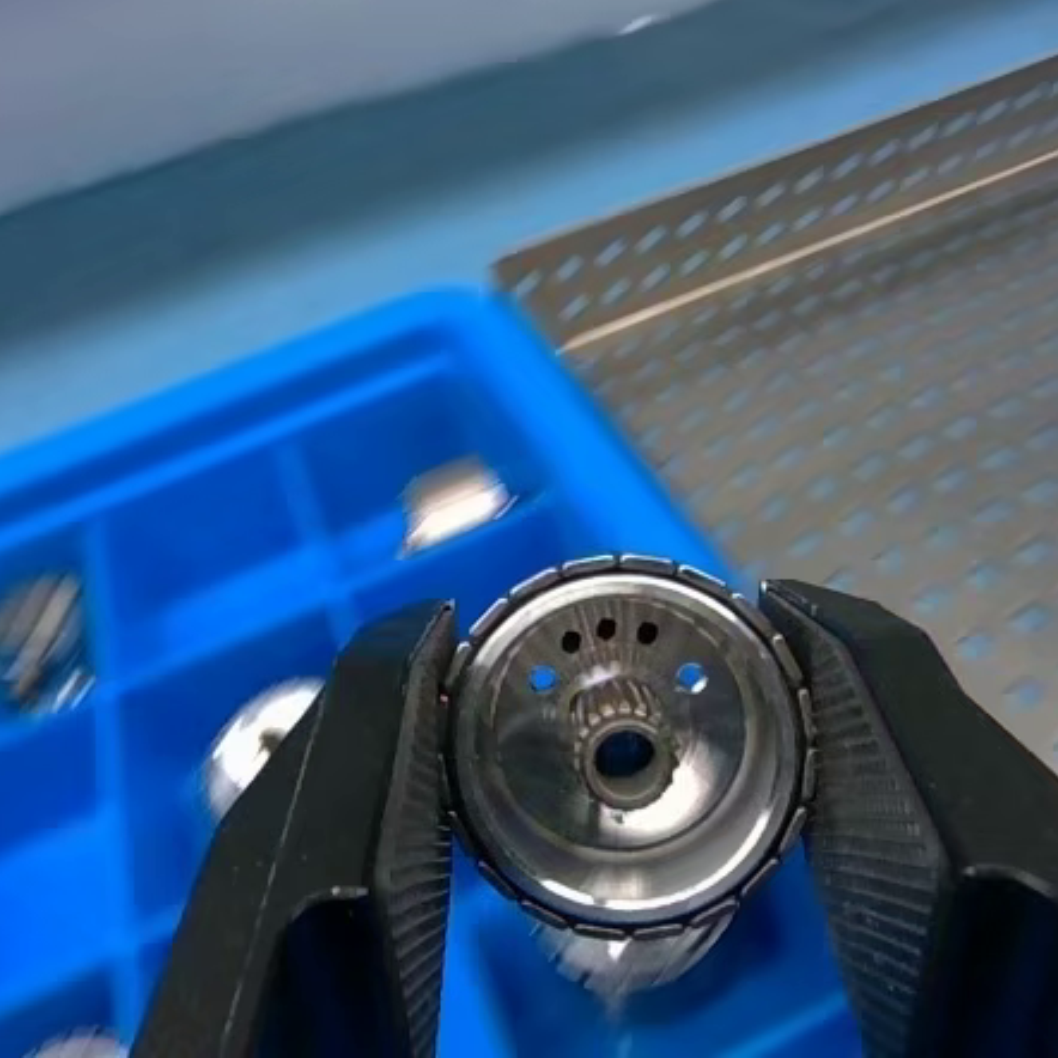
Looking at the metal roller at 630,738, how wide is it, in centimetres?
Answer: ~3.7 cm
